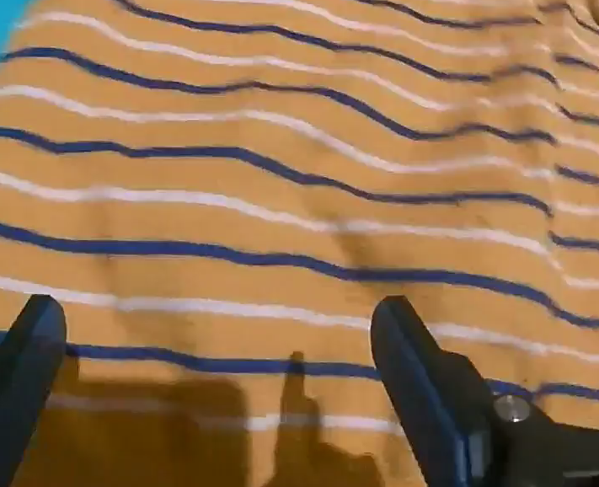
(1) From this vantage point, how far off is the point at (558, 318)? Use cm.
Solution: 24.2 centimeters.
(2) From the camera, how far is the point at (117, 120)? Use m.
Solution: 0.203 meters.
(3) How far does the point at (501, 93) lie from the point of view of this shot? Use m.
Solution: 0.264 meters.
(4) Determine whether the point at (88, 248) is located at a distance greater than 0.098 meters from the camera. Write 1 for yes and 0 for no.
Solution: 1
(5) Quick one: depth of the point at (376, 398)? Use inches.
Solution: 8.2 inches.
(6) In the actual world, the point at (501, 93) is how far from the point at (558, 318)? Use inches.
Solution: 4.9 inches.
